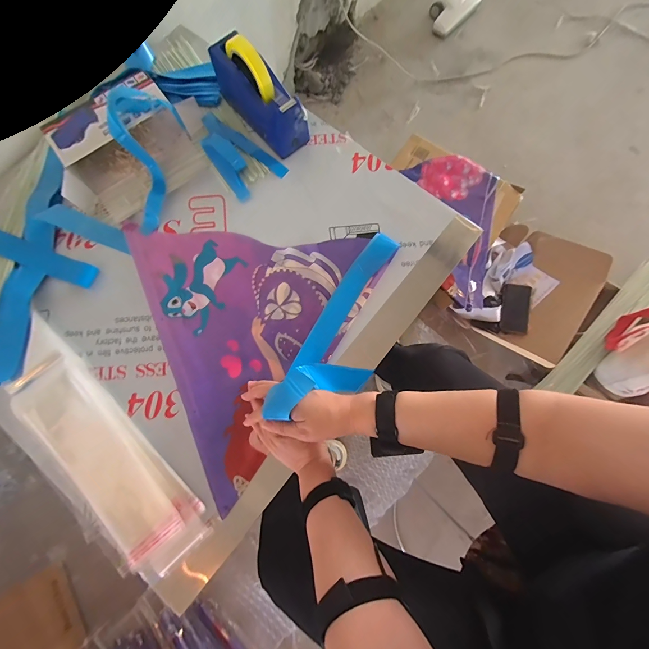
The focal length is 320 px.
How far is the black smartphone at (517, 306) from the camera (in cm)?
98.1
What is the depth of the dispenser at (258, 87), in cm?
57.5
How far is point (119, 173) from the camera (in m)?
0.541
